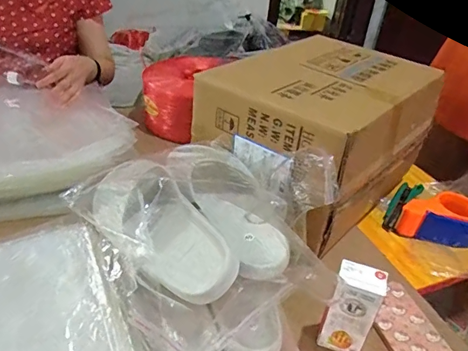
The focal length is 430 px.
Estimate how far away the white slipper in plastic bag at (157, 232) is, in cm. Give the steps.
Opposite edges: (108, 173), (222, 296)
Real size ≈ 20.8 cm
Size in pixels = √((222 - 108)² + (296 - 173)²) = 168 px
Distance = focal length · real size / size in pixels = 430 · 20.8 / 168 = 53.2 cm
